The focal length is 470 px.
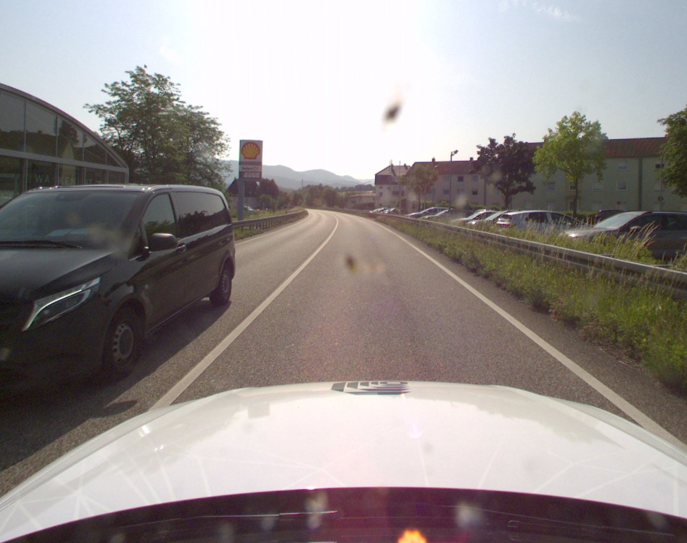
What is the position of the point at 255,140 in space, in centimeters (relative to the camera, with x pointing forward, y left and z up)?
(3791, 735, 1075)

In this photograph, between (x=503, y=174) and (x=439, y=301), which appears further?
(x=503, y=174)

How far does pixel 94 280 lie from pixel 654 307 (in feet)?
19.1

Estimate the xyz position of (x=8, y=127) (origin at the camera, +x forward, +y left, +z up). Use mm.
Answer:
(24460, 17557, 7499)

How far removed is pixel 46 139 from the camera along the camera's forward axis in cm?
2594

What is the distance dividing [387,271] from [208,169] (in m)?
64.2

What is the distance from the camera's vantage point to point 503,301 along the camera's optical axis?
7.43 metres

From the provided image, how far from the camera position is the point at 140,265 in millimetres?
5093

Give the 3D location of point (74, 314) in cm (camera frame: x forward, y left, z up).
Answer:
(485, 265, -39)

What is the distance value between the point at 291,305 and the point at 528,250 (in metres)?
4.30

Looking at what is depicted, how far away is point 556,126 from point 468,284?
38701mm

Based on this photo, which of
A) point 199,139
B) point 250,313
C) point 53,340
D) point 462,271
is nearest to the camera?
point 53,340

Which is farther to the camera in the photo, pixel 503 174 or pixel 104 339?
pixel 503 174

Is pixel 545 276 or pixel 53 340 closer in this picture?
pixel 53 340

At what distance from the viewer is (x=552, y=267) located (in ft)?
28.4

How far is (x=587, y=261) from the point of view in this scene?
23.0 feet

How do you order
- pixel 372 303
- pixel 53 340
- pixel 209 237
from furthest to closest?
pixel 372 303, pixel 209 237, pixel 53 340

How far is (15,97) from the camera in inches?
793

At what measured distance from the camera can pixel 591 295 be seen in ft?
18.6

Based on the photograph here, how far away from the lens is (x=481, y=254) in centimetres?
1121

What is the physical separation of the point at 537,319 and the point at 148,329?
4.80 m

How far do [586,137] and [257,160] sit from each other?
93.5 feet

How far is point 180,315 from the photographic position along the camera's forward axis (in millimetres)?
5780
